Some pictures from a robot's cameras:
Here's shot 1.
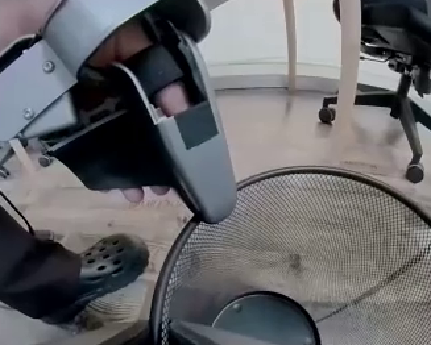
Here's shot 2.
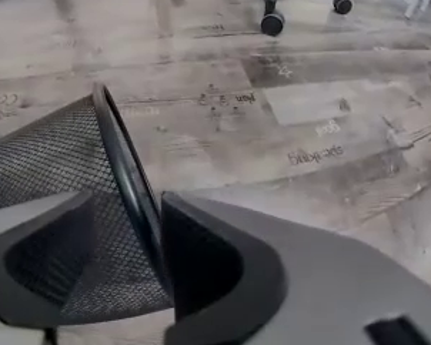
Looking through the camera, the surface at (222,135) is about 15.7 in away.
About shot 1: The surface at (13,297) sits 6.8 in from the camera.
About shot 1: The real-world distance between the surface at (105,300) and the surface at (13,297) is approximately 7.1 in.
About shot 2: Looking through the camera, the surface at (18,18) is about 16.6 in away.
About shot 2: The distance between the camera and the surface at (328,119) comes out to 17.9 in.
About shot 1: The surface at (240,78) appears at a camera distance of 44.9 in.
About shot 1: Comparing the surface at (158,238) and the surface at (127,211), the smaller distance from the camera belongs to the surface at (158,238).
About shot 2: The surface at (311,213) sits 14.8 in from the camera.
